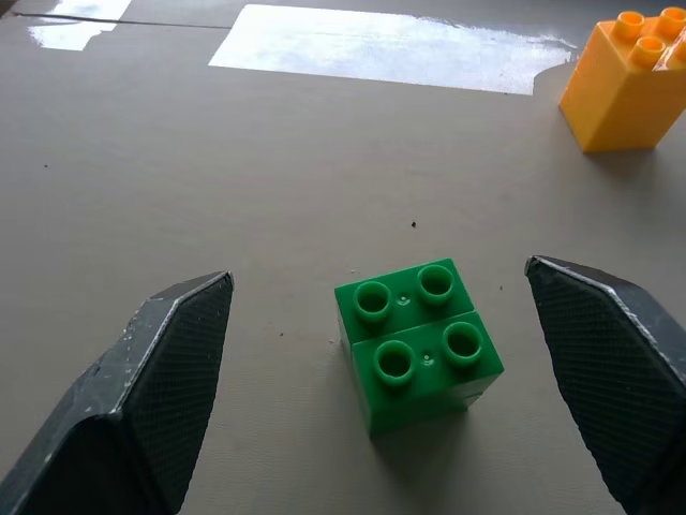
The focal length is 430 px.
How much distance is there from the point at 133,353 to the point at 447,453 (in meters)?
0.088

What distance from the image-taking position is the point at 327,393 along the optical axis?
0.124 m

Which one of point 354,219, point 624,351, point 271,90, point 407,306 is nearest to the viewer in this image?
point 624,351

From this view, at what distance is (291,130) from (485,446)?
0.142m

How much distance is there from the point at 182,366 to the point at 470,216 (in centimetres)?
11.8

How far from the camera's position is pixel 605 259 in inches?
5.69

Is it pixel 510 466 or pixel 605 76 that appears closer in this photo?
pixel 510 466

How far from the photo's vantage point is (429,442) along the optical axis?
117mm

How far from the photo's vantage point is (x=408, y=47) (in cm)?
21.5

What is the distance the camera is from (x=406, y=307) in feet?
0.342

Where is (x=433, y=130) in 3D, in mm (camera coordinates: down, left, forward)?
(-55, -39, 181)

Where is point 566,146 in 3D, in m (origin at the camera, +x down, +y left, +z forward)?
(-0.047, -0.093, 0.175)

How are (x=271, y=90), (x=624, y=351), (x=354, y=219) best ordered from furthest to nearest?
(x=271, y=90), (x=354, y=219), (x=624, y=351)

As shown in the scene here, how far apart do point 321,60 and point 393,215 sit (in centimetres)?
10.2

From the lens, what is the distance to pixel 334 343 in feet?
0.434

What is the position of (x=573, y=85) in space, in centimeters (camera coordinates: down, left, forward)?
(-7.4, -9.8, 17.9)

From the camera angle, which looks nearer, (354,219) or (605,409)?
(605,409)

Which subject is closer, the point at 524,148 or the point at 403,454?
the point at 403,454

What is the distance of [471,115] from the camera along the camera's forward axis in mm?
186

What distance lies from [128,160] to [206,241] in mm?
61

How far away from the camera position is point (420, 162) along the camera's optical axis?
17.1cm

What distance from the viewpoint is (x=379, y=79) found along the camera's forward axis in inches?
7.89

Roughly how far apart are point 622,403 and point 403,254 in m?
0.088
